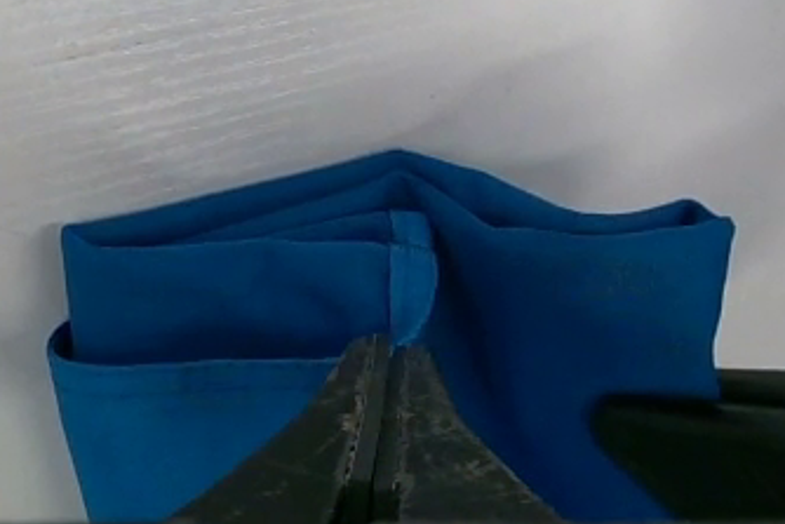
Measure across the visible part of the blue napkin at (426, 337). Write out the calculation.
Real size ≈ 12.4 cm
Edges: (52, 337), (713, 337)
Size in pixels = 713 - 52 = 661 px
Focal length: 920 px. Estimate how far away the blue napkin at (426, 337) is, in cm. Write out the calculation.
Distance from the camera = focal length · real size / size in pixels = 920 · 12.4 / 661 = 17.3 cm
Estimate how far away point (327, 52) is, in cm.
18.9
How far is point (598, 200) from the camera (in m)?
0.24
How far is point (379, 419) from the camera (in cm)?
10.5
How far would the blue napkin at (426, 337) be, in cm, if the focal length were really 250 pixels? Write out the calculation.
Distance from the camera = focal length · real size / size in pixels = 250 · 12.4 / 661 = 4.7 cm
